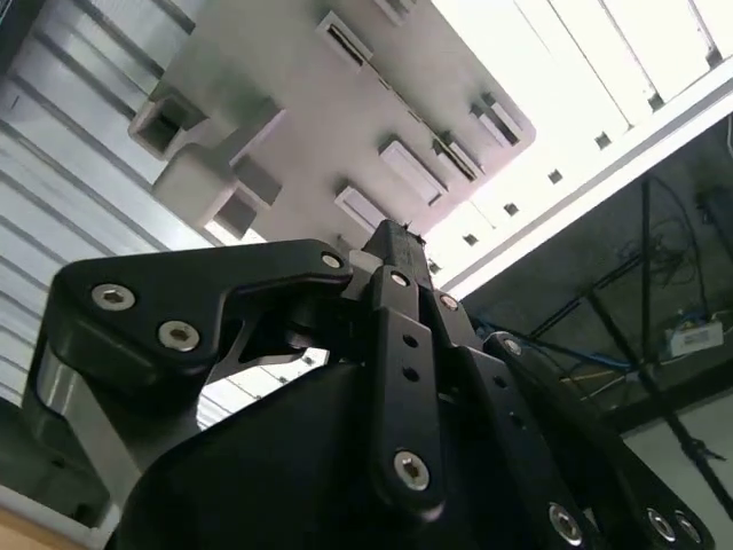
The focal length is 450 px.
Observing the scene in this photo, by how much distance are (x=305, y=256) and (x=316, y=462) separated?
0.177 ft

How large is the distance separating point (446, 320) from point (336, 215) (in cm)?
25.2

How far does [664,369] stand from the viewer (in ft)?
4.848

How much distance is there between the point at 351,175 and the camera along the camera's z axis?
0.341m

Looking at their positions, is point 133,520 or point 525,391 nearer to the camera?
point 133,520

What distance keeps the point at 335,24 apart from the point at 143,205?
0.699 feet

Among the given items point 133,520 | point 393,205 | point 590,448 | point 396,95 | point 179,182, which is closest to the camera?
point 133,520

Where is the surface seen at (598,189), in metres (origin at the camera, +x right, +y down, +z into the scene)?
(0.180, -0.064, 0.347)

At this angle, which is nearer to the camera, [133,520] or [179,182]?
[133,520]

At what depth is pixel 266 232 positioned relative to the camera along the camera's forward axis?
1.214 feet

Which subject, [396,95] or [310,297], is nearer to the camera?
[310,297]

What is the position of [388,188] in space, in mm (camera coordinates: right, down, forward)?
(18, -64, 344)

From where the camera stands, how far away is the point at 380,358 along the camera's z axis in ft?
0.273

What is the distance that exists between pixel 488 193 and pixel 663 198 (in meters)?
1.112

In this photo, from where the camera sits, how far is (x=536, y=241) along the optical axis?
0.371 meters

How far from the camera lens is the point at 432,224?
0.359 metres

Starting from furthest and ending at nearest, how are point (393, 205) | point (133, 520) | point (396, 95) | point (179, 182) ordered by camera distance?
point (393, 205)
point (396, 95)
point (179, 182)
point (133, 520)

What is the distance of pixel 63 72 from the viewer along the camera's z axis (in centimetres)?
31.7

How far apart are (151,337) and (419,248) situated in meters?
0.105

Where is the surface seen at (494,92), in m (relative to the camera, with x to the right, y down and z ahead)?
(0.088, -0.123, 0.307)

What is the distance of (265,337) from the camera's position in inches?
4.15

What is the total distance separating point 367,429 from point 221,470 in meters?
0.022

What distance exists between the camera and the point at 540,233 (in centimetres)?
36.8
